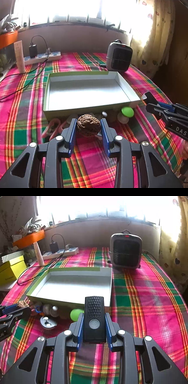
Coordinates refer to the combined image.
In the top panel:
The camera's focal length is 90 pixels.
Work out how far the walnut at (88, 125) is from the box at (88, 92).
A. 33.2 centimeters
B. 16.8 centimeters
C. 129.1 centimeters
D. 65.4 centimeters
B. 16.8 centimeters
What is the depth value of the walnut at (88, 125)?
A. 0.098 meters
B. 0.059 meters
A. 0.098 meters
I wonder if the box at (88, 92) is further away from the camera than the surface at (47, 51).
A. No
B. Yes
A. No
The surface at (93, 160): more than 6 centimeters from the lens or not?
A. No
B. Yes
B. Yes
